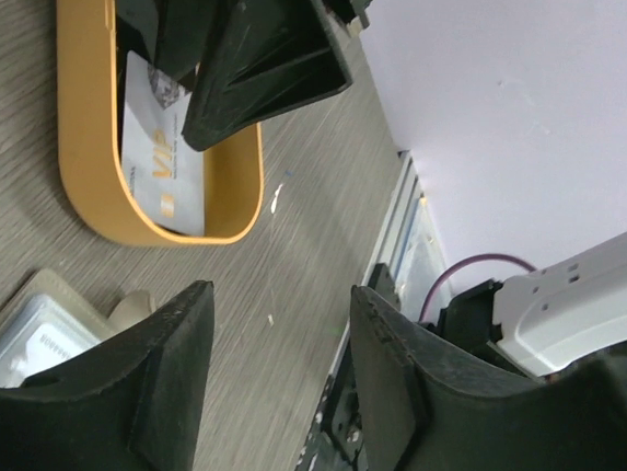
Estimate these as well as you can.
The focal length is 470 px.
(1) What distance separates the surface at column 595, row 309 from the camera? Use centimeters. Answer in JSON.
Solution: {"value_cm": 31.9}
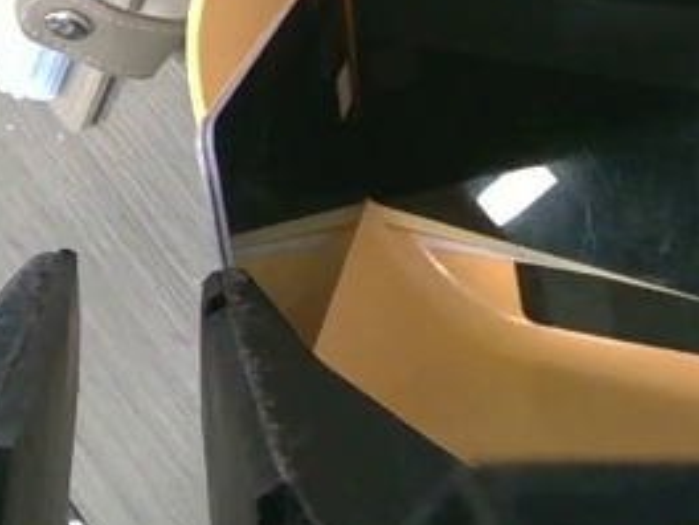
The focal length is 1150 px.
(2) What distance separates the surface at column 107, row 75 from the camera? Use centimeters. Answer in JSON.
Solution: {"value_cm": 27.8}
